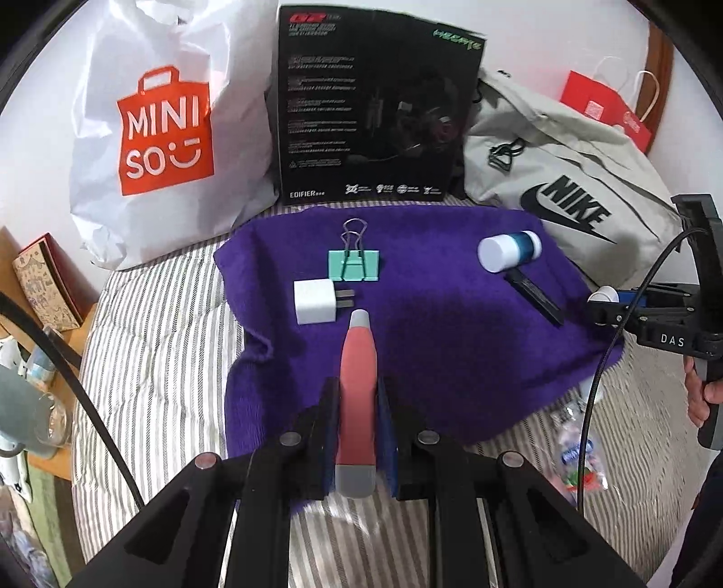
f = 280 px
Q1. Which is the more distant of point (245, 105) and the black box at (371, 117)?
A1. My answer is the black box at (371, 117).

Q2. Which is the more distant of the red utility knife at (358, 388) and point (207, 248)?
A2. My answer is point (207, 248).

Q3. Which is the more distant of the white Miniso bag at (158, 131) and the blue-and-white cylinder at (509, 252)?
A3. My answer is the blue-and-white cylinder.

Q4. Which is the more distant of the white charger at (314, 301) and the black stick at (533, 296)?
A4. My answer is the black stick.

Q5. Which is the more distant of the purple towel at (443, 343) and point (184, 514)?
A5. My answer is the purple towel at (443, 343).

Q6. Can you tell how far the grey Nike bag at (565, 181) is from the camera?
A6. Roughly 24.0 cm.

